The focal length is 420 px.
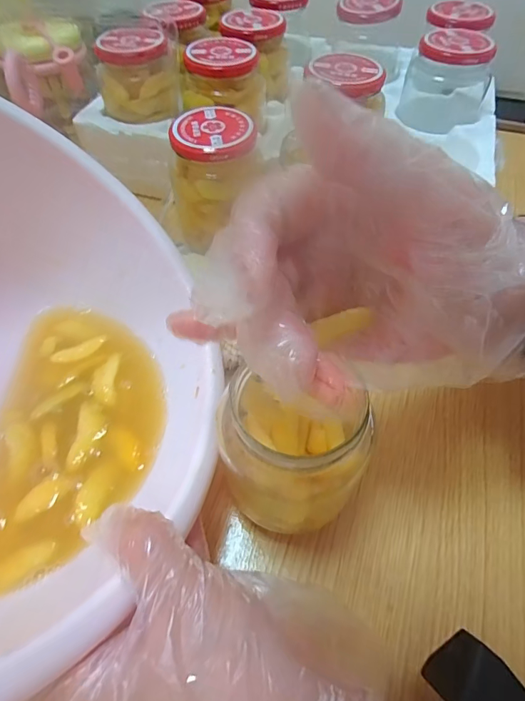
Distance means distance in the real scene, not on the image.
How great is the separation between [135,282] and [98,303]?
0.038m

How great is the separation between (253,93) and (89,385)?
12.57 inches

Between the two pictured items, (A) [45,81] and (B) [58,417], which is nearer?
(B) [58,417]

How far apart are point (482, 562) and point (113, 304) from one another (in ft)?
1.009

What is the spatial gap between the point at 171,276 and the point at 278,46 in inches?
12.80

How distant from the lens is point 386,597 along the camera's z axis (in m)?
0.248

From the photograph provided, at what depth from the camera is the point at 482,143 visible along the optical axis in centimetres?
41.0

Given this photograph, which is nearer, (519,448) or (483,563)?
(483,563)

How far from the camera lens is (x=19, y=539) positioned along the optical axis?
0.233 m

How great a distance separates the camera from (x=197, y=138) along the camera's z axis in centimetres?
32.6

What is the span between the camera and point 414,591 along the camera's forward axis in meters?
0.251

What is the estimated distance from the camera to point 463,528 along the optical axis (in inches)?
10.73

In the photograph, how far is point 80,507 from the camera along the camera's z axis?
9.55 inches

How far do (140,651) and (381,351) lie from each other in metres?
0.150

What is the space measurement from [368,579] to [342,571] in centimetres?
1.6

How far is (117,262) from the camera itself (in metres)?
0.306

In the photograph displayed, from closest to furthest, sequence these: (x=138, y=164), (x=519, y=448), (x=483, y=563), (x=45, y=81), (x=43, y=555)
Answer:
(x=43, y=555), (x=483, y=563), (x=519, y=448), (x=138, y=164), (x=45, y=81)

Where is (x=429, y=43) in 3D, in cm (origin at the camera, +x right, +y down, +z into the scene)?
(16.5, -30.3, 41.1)

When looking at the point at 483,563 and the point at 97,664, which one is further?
the point at 483,563

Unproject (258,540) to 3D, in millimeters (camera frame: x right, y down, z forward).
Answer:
(-3, 121, 266)

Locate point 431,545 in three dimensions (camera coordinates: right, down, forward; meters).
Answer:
(0.108, 0.125, 0.266)

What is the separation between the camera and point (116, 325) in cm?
31.7

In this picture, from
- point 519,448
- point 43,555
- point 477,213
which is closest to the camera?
point 477,213
